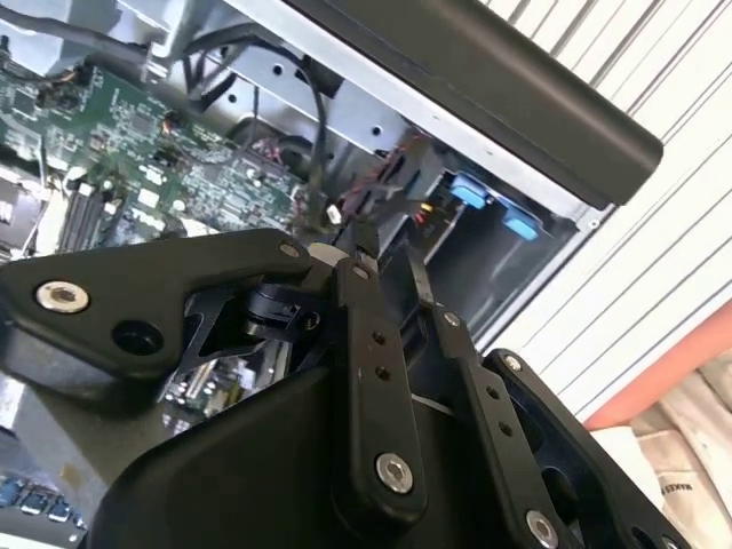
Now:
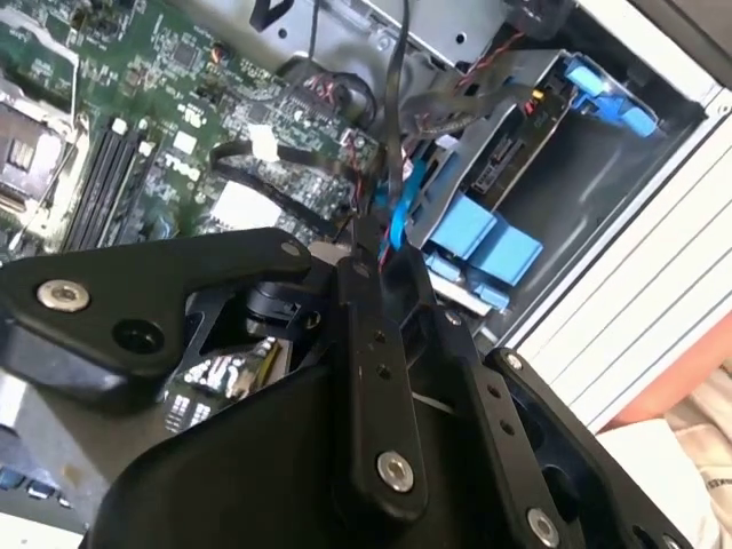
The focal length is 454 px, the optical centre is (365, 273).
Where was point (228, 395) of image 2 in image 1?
[205, 411]
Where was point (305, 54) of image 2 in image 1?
[254, 116]
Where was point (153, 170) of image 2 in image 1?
[122, 223]
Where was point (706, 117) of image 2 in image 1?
[578, 229]
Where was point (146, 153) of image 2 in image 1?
[112, 212]
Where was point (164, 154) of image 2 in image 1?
[130, 208]
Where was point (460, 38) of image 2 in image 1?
[376, 130]
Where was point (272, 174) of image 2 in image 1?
[231, 224]
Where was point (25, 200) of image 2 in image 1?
[10, 249]
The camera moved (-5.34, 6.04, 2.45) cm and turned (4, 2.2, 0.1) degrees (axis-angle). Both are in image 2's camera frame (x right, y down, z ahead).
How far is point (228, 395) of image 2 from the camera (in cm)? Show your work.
Same point in image 1: (205, 411)
Lens distortion: small
Corrected for the turn = (205, 411) rotated by (-4, -2.2, -0.1) degrees = (181, 449)
Shift in y = 449 - 395 = 54 px
Pixels from centre = 449 - 273 = 176 px
Depth = (focal length × move down - pixels from centre × move ahead) / shift = (454 × 6.04 - 176 × 2.45) / 54 = (2742.16 - 431.2) / 54 = 2310.96 / 54 = 42.8 cm
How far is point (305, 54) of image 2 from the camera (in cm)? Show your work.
Same point in image 1: (254, 116)
Lens distortion: small
Corrected for the turn = (254, 116) rotated by (-4, -2.2, -0.1) degrees = (238, 150)
Shift in y = 150 - 54 = 96 px
Pixels from centre = 150 - 273 = -123 px
Depth = (focal length × move down - pixels from centre × move ahead) / shift = (454 × 6.04 - (-123) × 2.45) / 96 = (2742.16 - (-301.35)) / 96 = 3043.51 / 96 = 31.7 cm
